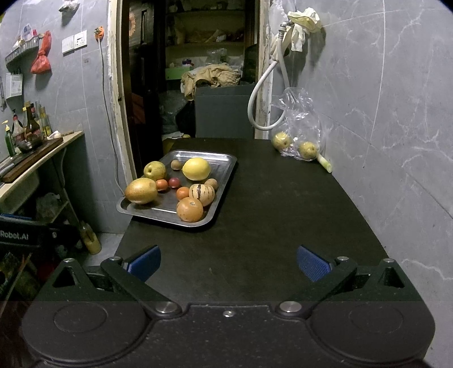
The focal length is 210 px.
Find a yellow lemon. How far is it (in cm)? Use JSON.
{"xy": [196, 169], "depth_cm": 46.9}
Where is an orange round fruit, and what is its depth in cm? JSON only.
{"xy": [190, 209], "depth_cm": 35.8}
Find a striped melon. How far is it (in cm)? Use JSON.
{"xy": [201, 194], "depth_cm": 39.0}
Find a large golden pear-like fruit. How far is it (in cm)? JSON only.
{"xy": [141, 190], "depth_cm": 38.9}
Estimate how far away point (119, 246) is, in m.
0.323
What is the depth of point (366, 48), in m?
0.310
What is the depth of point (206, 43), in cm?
172.9
